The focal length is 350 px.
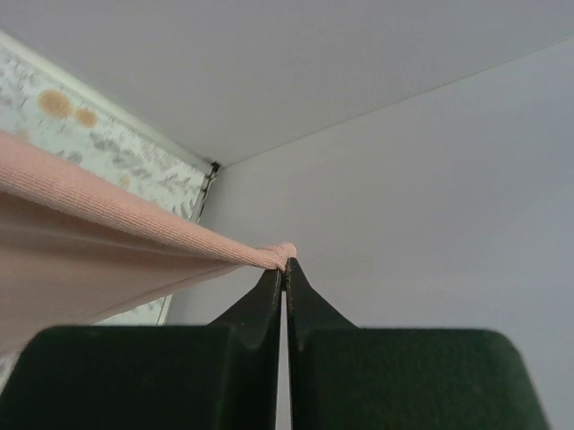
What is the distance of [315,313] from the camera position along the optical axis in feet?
0.284

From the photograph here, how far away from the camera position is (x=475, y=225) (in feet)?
1.083

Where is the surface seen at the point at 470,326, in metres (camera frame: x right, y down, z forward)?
(0.156, 0.092, 0.298)

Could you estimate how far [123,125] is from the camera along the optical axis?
21.91 inches

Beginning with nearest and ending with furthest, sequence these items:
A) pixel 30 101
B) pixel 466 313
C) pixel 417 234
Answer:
pixel 466 313, pixel 417 234, pixel 30 101

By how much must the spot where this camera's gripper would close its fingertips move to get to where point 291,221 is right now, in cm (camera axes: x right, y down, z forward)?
(0.7, -1.5, 35.4)

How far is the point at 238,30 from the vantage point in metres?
0.410

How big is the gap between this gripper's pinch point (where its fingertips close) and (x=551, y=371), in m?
0.235

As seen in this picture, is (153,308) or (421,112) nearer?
(421,112)

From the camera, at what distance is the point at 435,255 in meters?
0.344

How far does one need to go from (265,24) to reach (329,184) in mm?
211

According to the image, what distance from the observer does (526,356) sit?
0.264m

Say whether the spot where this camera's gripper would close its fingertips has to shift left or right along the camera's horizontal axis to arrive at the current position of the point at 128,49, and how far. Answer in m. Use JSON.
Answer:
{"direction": "left", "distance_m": 0.209}

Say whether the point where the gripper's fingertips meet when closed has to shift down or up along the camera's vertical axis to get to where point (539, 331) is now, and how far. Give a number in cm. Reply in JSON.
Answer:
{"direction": "down", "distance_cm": 6.6}

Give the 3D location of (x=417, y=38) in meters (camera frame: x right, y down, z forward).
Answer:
(0.141, -0.195, 0.378)

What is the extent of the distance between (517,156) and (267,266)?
311mm

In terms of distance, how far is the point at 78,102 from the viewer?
0.511 m

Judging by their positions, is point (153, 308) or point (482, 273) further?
point (153, 308)

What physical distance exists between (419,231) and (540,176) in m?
0.116

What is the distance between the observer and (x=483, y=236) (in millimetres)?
321

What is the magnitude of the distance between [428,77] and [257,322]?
0.427m

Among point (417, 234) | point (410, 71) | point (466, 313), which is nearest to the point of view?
point (466, 313)

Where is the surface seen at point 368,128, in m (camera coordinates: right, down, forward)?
(0.110, -0.123, 0.478)

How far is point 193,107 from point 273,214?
210 mm

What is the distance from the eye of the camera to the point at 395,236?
15.07 inches

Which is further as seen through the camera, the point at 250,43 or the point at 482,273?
the point at 250,43
